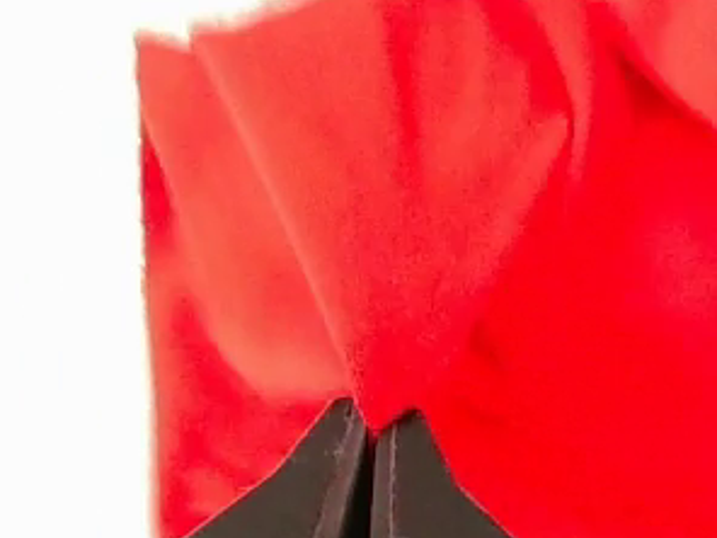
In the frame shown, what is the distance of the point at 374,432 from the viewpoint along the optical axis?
14.6 cm

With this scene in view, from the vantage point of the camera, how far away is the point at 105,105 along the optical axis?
316 millimetres

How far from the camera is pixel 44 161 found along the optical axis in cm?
31.6

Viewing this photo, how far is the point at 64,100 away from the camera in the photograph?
31.6 centimetres

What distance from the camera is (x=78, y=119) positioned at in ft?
1.036

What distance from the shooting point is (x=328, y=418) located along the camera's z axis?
13.8 cm

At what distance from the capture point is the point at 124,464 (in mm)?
313

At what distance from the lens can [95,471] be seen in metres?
0.313

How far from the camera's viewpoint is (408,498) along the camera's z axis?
0.340 feet
